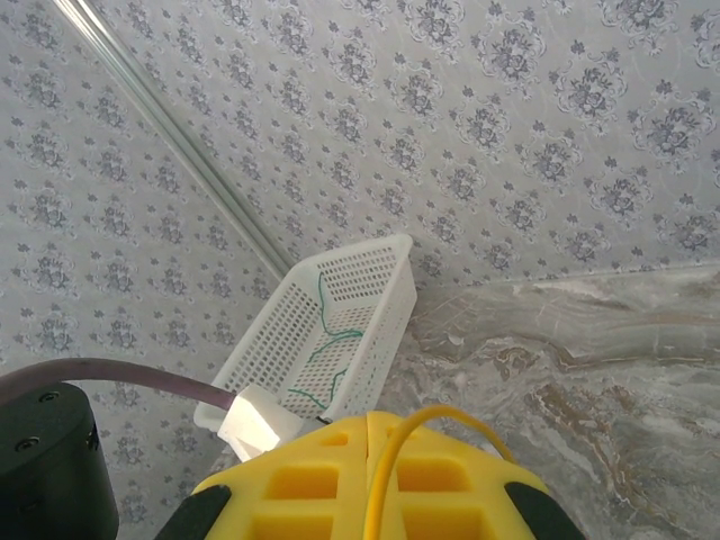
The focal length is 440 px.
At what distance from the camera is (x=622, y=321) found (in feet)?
1.60

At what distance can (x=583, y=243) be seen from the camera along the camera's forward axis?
21.94 inches

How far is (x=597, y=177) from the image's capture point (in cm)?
49.0

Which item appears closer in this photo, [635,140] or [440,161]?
[635,140]

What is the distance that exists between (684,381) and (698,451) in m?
0.07

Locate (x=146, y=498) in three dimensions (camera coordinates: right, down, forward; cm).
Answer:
(-32.8, 34.9, 66.4)

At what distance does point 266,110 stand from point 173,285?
32.3 centimetres

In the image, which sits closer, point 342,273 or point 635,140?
point 635,140

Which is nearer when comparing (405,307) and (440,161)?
(440,161)

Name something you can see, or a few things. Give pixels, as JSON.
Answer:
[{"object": "yellow cable", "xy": [431, 413]}]

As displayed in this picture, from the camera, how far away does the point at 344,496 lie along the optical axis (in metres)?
0.06

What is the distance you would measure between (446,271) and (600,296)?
237mm

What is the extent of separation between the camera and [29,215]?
592mm

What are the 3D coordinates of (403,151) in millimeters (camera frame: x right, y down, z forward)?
(56, -159, 585)

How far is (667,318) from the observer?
0.46 metres

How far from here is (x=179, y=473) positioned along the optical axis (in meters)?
0.71

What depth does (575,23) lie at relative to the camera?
1.316 feet

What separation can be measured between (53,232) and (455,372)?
0.58 m
